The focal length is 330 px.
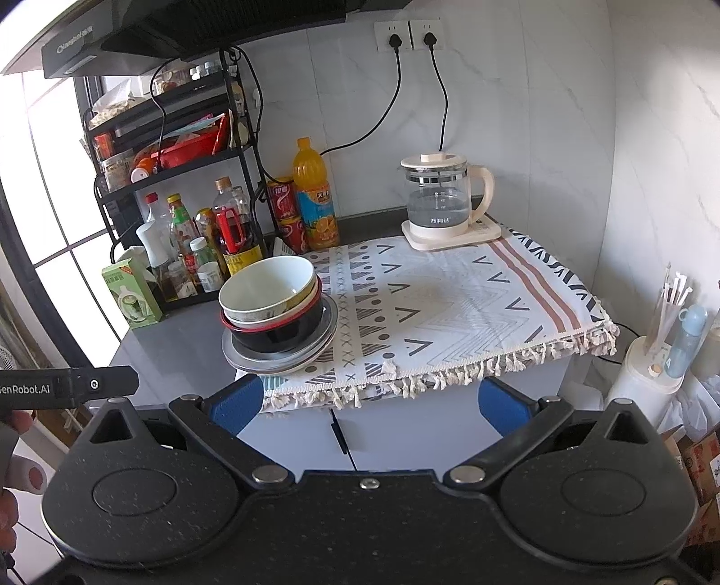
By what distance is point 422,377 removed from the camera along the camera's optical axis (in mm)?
478

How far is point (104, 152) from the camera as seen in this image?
1.911 ft

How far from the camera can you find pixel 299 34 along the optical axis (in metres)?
0.589

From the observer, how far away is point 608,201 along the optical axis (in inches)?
37.85

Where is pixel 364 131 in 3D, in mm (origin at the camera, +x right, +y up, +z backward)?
(-16, 409, -754)

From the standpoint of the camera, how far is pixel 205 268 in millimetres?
696

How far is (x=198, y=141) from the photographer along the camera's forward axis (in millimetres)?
555

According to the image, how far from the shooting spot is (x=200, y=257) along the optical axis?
68.6 centimetres

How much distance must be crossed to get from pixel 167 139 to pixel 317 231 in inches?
16.77

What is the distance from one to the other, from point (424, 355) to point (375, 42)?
70.8cm

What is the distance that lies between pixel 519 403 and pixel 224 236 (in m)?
0.667

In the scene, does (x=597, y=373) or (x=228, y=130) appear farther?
(x=597, y=373)

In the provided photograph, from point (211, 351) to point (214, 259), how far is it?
24.0 centimetres

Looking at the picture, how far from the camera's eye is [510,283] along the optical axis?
59.7 centimetres

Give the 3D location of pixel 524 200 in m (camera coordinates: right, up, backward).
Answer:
(0.471, 0.300, -0.922)

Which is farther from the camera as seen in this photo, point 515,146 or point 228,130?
point 515,146

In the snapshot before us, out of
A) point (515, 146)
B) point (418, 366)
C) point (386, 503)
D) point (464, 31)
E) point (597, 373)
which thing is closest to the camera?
point (386, 503)

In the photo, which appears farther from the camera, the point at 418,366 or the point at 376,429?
the point at 376,429

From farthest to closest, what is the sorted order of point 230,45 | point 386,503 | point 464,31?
point 464,31 > point 230,45 > point 386,503

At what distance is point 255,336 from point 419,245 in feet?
1.394

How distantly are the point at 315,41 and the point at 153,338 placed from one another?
30.55 inches

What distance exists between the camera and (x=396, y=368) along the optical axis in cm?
47.8

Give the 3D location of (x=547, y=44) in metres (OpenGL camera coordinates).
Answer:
(0.503, 0.719, -0.645)
